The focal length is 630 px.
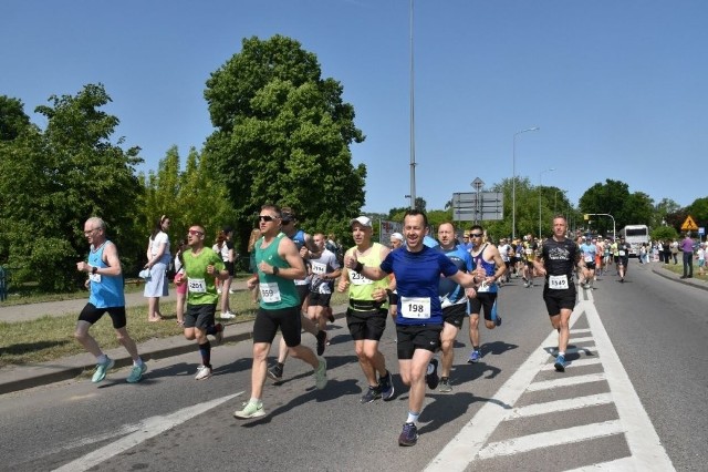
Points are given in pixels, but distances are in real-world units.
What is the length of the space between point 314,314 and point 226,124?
33.1 meters

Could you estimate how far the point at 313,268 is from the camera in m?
9.20

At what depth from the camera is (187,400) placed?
259 inches

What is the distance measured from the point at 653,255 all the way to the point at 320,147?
40245 millimetres

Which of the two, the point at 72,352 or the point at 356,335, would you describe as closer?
the point at 356,335

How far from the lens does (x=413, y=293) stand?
5.29m

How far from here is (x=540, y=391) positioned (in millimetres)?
6633

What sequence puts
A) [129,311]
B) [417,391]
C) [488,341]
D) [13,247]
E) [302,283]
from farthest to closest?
[13,247]
[129,311]
[488,341]
[302,283]
[417,391]

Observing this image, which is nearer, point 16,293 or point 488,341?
point 488,341

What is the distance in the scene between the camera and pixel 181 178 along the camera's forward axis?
35062 millimetres

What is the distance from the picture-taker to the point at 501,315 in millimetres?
14469

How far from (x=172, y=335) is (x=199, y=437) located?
560 centimetres

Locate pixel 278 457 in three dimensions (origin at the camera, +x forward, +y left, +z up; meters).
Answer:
(4.63, 0.56, -1.62)

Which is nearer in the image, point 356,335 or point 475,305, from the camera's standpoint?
point 356,335

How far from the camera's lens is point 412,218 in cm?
529

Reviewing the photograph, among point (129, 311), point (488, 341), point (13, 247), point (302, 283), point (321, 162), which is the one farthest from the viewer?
point (321, 162)

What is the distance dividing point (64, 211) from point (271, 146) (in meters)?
16.4

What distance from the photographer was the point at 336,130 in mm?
37031

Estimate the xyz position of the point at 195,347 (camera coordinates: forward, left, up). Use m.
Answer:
(9.91, 2.50, -1.75)

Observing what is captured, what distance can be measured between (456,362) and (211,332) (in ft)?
10.7

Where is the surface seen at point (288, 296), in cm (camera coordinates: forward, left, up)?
(595, 62, -57)

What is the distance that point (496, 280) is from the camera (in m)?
8.54

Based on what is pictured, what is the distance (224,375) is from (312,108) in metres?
30.8
